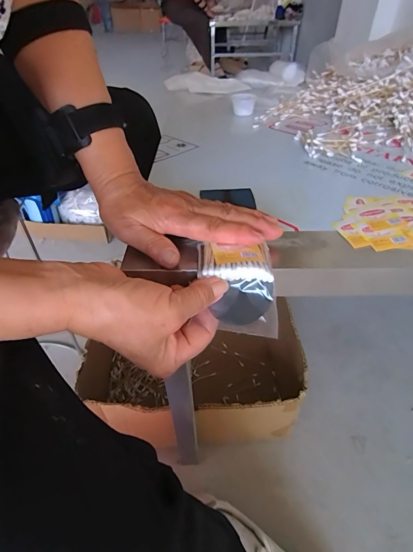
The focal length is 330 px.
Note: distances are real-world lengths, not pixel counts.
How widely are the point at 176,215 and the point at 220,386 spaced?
0.49 m

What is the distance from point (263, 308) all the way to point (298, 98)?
0.53m

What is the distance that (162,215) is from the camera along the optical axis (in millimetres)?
273

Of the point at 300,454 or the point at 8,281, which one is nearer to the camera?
the point at 8,281

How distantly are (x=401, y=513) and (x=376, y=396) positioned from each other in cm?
19.8

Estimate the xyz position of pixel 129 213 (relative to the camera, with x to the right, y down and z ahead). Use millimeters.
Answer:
(-66, -53, 279)

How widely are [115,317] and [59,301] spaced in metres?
0.03

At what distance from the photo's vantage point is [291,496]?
21.72 inches

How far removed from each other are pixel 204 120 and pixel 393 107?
1.220 ft

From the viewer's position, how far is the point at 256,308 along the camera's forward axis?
252 mm

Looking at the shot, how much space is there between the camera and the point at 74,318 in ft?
0.63

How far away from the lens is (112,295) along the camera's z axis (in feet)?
0.64

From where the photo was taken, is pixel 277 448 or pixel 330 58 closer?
pixel 277 448

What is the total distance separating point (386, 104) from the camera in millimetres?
520

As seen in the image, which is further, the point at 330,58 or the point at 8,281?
the point at 330,58

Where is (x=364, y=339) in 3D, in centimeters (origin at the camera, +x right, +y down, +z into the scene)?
(37.8, 15.3, 77.8)

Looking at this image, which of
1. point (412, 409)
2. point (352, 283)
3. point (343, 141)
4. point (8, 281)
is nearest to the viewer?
point (8, 281)

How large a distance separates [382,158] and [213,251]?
31.3 cm

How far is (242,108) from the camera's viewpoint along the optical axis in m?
0.58

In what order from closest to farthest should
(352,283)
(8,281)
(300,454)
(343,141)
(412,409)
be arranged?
(8,281) → (352,283) → (343,141) → (300,454) → (412,409)

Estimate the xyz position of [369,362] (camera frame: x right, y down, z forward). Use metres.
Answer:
(0.369, 0.195, 0.739)

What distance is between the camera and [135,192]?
11.35 inches

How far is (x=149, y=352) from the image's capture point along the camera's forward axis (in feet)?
0.69
